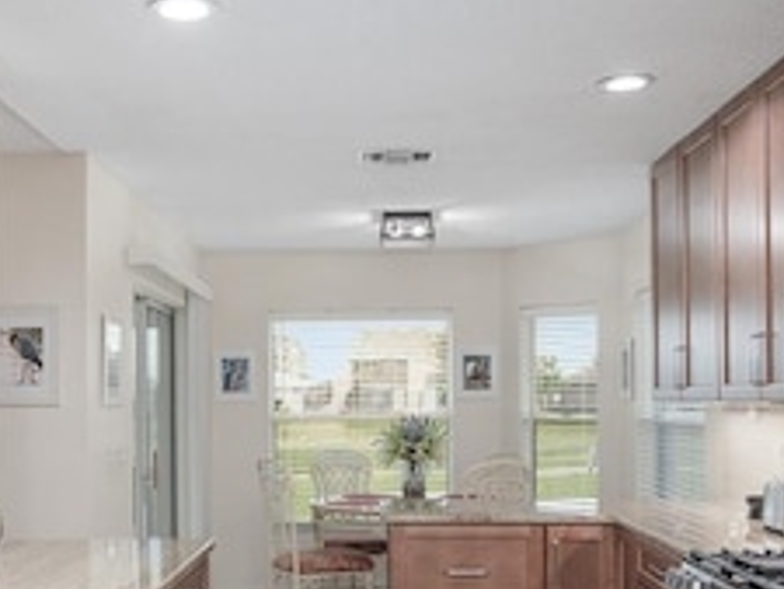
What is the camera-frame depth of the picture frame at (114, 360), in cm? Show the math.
Opposite edges: (112, 318), (112, 406)
Physical size parallel to the image plane: about 38.9 cm
Size in pixels = 406 - 318 = 88 px
Focal length: about 1050 px
Depth = focal length * physical size / size in pixels = 1050 * 38.9 / 88 = 464.1 cm
